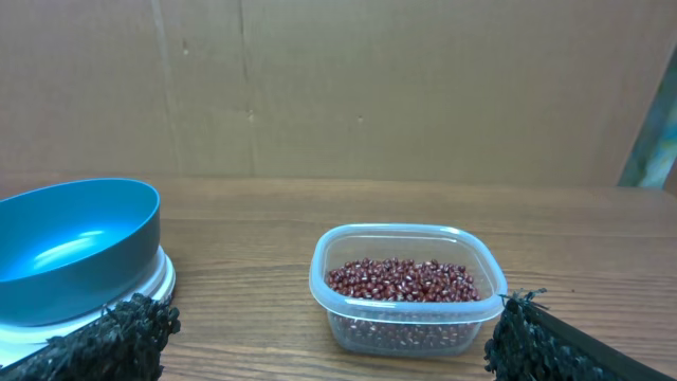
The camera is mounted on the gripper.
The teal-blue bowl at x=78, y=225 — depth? 37.1cm
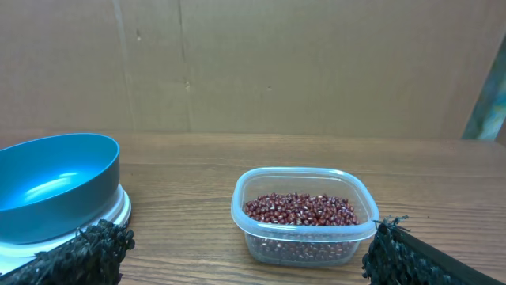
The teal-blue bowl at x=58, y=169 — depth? 37.1cm
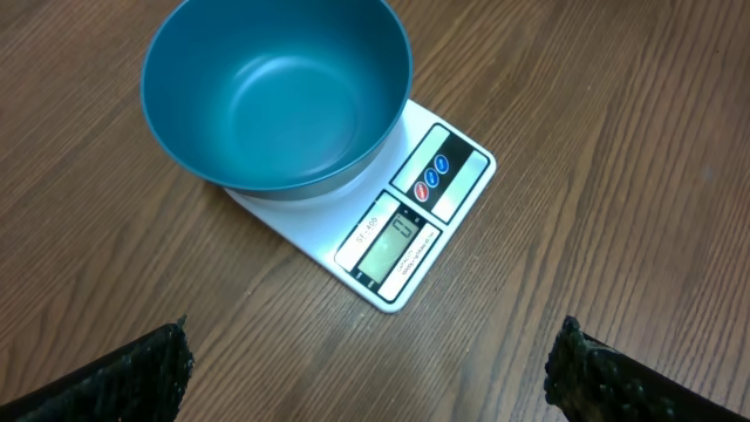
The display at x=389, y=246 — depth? 28.3cm
